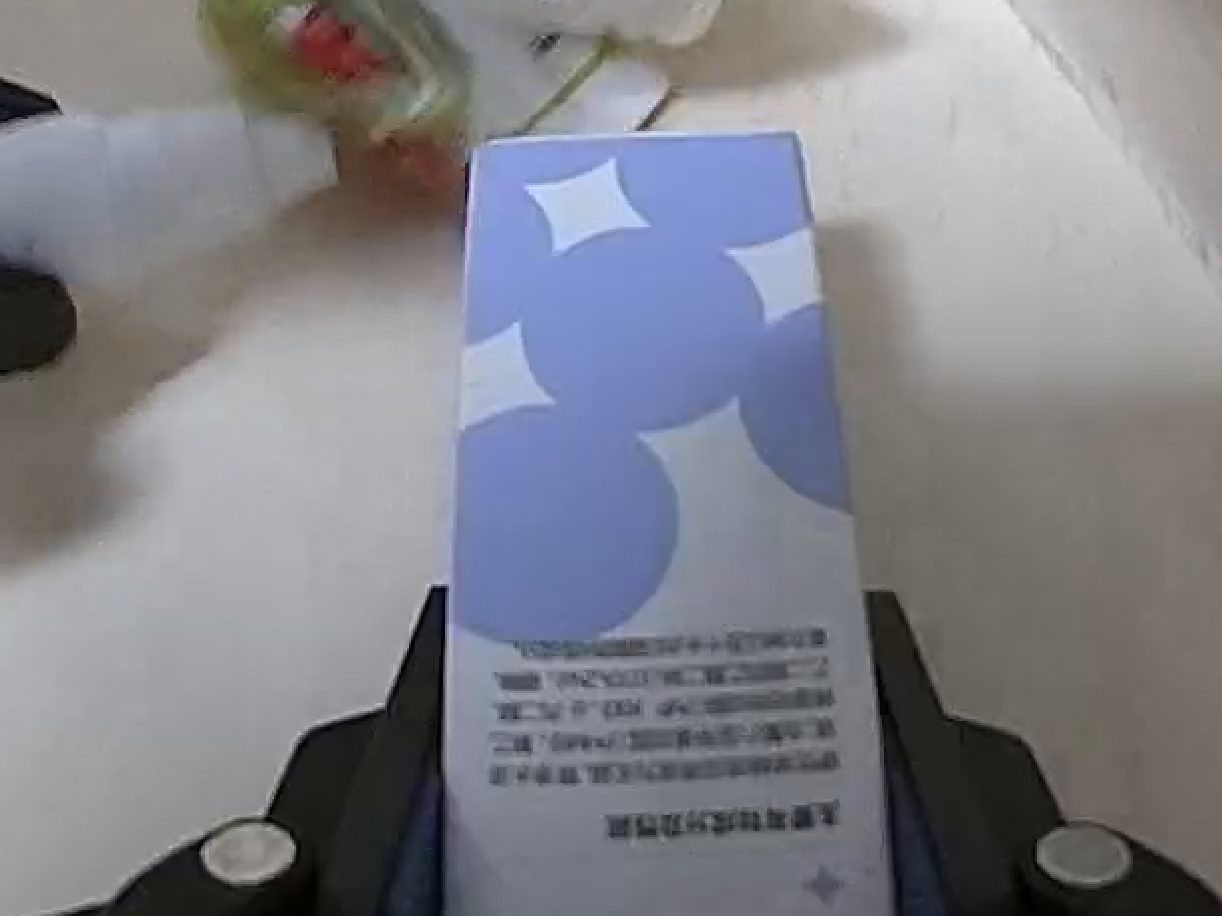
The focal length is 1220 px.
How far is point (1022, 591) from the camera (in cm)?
14.0
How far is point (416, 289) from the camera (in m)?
0.171
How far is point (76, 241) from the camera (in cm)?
12.8
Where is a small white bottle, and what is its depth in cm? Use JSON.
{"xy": [98, 199], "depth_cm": 12.7}
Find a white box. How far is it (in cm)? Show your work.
Location: (660, 682)
Opposite edges: (452, 581), (857, 567)
Apparent size = sqrt((857 - 452)**2 + (581 - 567)**2) = 405 px
Actual size ~ 3.3 cm
Distance from the camera = focal length * actual size / apparent size = 1220 * 3.3 / 405 = 9.9 cm
